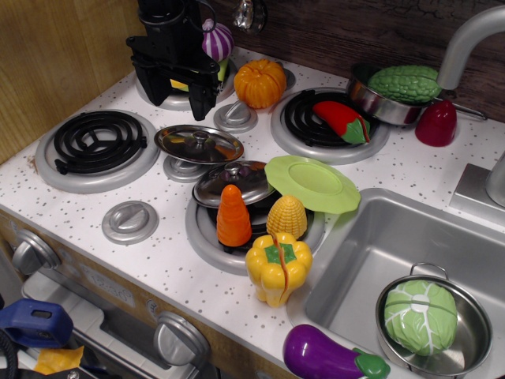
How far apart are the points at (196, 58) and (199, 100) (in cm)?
3.8
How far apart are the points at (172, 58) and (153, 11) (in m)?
0.045
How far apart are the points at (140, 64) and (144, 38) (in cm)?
2.5
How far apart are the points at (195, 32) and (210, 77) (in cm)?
4.2
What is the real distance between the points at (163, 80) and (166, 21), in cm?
10.2
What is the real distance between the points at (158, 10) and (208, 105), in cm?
11.0
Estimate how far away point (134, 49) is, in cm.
46.0
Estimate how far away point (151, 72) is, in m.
0.462
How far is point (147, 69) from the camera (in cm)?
45.9
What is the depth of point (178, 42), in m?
0.418
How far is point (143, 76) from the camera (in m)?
0.465
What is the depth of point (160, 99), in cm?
49.7
